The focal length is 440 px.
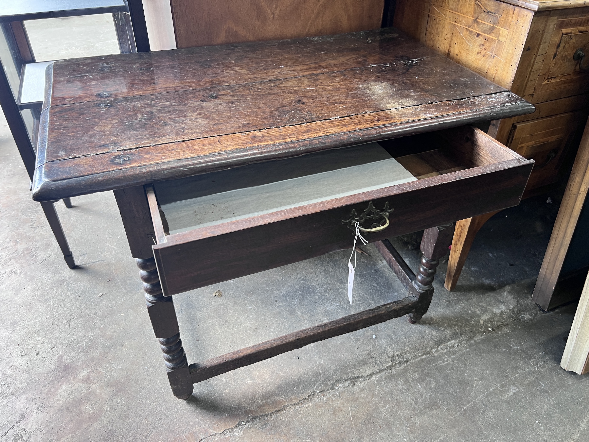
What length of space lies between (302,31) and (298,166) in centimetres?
65

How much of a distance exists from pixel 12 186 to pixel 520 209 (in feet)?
8.23

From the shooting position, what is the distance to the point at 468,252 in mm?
1808

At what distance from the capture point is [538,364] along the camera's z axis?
1451 millimetres

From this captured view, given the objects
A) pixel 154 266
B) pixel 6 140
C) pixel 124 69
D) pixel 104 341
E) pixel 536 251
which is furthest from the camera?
pixel 6 140

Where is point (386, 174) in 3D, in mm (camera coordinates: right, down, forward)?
(232, -116, 1122)

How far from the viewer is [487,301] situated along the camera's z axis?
1673 mm

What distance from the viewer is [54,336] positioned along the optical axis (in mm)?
1534

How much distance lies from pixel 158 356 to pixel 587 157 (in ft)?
4.93

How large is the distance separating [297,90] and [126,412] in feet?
3.47

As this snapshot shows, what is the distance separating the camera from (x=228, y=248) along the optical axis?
33.4 inches

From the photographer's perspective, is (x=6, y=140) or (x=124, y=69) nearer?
(x=124, y=69)

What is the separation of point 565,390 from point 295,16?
150 cm

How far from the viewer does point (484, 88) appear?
4.02 ft

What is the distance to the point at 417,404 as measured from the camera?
52.9 inches

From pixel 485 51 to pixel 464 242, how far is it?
0.64m

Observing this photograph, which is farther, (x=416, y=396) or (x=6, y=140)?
(x=6, y=140)

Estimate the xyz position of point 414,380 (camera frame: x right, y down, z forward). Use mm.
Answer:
(379, 505, 1410)

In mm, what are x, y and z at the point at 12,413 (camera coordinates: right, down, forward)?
(-831, 567, 1308)

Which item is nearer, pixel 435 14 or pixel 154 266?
pixel 154 266

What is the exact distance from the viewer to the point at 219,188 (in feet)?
3.60

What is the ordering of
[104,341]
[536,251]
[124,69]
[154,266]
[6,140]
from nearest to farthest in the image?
[154,266] < [124,69] < [104,341] < [536,251] < [6,140]

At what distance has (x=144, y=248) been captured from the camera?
1.07 m
